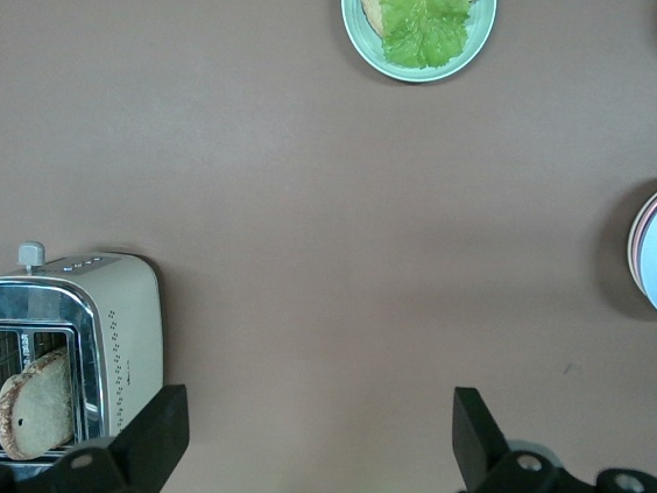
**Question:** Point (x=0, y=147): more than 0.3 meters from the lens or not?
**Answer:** Yes

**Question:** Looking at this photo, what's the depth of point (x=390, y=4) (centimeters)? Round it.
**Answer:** 55 centimeters

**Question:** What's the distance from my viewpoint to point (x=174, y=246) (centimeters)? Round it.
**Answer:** 65 centimeters

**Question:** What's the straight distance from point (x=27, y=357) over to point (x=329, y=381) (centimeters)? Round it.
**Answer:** 38 centimeters

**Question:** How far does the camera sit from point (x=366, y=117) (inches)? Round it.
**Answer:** 24 inches

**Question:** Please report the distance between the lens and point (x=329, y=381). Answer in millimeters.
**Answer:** 674 millimeters

